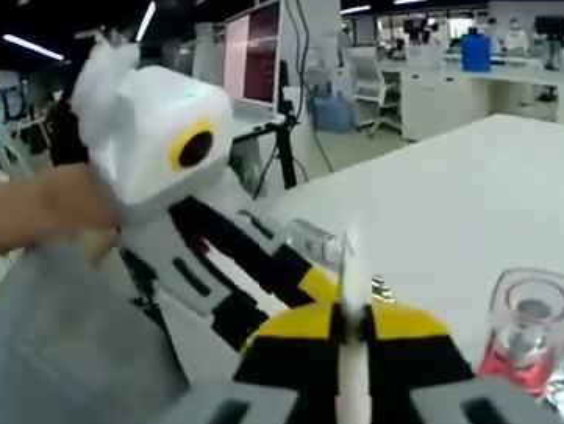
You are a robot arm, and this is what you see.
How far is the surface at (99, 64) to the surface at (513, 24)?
about 573.6 cm
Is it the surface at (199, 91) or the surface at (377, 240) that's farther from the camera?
the surface at (377, 240)
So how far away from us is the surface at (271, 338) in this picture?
about 8.9 cm
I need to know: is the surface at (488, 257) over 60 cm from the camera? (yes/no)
no
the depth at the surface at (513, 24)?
about 356.0 cm
